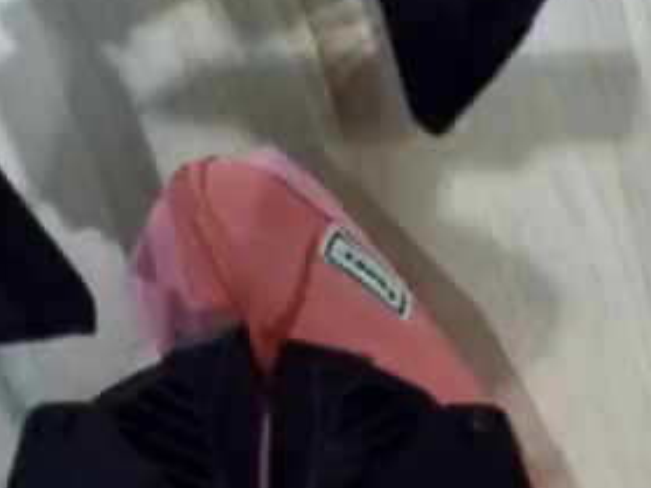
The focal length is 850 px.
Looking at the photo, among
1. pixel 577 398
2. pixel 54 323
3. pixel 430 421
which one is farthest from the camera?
pixel 577 398

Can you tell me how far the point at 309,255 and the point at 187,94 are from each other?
96 mm

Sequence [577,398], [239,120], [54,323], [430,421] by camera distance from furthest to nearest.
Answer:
[577,398]
[239,120]
[54,323]
[430,421]

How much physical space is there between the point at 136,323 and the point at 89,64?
0.098m

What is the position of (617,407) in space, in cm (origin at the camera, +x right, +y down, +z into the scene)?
(11.2, 6.4, 33.7)

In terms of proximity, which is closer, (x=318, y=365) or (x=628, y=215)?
(x=318, y=365)

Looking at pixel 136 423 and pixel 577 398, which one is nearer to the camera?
pixel 136 423

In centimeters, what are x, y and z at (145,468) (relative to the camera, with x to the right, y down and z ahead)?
(-3.3, 4.1, 15.2)

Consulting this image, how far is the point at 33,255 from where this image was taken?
0.614ft

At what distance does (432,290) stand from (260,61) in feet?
0.348

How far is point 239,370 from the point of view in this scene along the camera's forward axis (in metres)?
0.182

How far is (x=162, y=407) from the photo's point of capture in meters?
0.171

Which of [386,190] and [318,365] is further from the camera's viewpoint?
[386,190]

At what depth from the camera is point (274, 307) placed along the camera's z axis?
8.46 inches

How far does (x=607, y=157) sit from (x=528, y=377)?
8.7 cm

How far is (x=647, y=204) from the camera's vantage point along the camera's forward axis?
12.76 inches

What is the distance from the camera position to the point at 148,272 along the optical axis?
0.274m

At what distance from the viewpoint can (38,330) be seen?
192mm

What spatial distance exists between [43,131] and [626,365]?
23.7 cm

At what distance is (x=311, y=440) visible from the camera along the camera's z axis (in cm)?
16.4

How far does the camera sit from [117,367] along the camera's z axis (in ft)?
1.076

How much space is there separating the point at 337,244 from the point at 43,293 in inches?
4.49

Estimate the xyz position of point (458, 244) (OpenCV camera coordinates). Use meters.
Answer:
(0.049, 0.000, 0.324)
